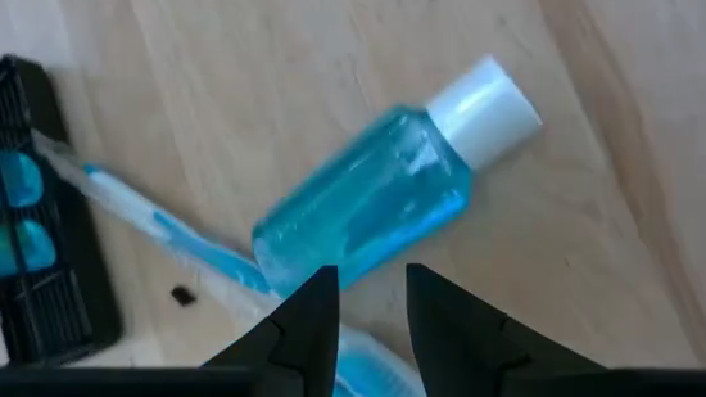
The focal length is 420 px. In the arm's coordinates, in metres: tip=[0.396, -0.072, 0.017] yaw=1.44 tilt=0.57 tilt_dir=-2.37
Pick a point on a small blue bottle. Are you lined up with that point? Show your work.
Small blue bottle: at (388, 190)
Spot straight below the gripper: (389, 269)
Offset right in the picture ≈ 0.002 m
Offset up in the picture ≈ 0.022 m
Picture right, in the arm's axes = (cos(yaw), sin(yaw)) = (cos(1.44), sin(1.44)) = (0.130, 0.991)
Picture up, in the arm's axes = (-sin(yaw), cos(yaw)) = (-0.991, 0.130)
Move = offset right × picture right + offset up × picture up = 0.002 × (0.130, 0.991) + 0.022 × (-0.991, 0.130) = (-0.022, 0.005) m
New position = tip + move = (0.396, -0.072) + (-0.022, 0.005) = (0.374, -0.067) m
Length of the move = √((-0.022)² + 0.005²) = 0.023 m
Lined up (within 0.02 m)? 0.023 ≥ 0.02, so no
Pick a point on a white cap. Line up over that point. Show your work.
White cap: at (485, 118)
Spot straight below the gripper: (389, 269)
Offset right in the picture ≈ 0.028 m
Offset up in the picture ≈ 0.041 m
Picture right, in the arm's axes = (cos(yaw), sin(yaw)) = (cos(1.44), sin(1.44)) = (0.130, 0.991)
Picture up, in the arm's axes = (-sin(yaw), cos(yaw)) = (-0.991, 0.130)
Move = offset right × picture right + offset up × picture up = 0.028 × (0.130, 0.991) + 0.041 × (-0.991, 0.130) = (-0.037, 0.033) m
New position = tip + move = (0.396, -0.072) + (-0.037, 0.033) = (0.359, -0.039) m
Length of the move = √((-0.037)² + 0.033²) = 0.050 m
Lined up to begin with (within 0.02 m)? 0.050 ≥ 0.02, so no
